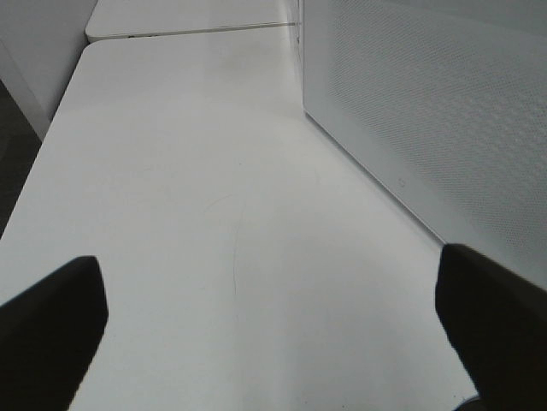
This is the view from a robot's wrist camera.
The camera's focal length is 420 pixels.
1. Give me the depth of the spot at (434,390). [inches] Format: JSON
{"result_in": 12.8}
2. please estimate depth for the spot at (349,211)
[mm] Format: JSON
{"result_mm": 441}
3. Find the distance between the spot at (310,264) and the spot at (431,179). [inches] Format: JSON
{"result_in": 5.3}
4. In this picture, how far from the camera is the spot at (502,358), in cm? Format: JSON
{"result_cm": 9.3}
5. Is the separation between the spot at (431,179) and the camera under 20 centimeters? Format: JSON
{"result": false}
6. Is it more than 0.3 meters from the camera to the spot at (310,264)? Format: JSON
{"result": true}
